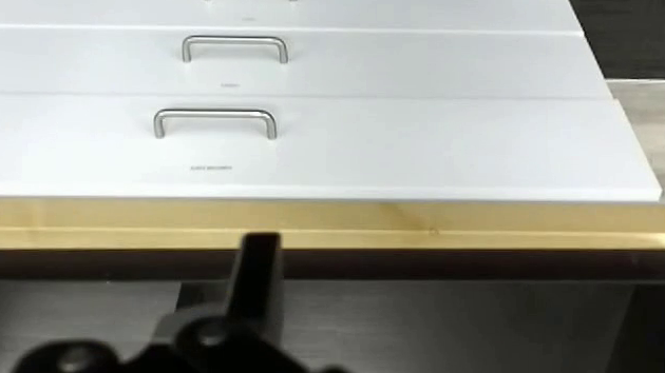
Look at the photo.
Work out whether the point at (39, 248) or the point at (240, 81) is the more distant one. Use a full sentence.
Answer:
Between the point at (39, 248) and the point at (240, 81), the greater distance from the camera belongs to the point at (240, 81).
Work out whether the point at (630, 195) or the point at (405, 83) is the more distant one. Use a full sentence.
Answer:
Between the point at (630, 195) and the point at (405, 83), the greater distance from the camera belongs to the point at (405, 83).
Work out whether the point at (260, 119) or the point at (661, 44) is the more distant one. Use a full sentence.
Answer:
Between the point at (260, 119) and the point at (661, 44), the greater distance from the camera belongs to the point at (661, 44).
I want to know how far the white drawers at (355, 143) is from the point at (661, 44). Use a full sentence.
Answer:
distance from the white drawers at (355, 143) to the point at (661, 44) is roughly 99.9cm
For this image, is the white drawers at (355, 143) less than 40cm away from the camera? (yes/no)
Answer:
No.
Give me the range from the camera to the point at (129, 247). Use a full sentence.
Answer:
The point at (129, 247) sits 64.0cm from the camera.
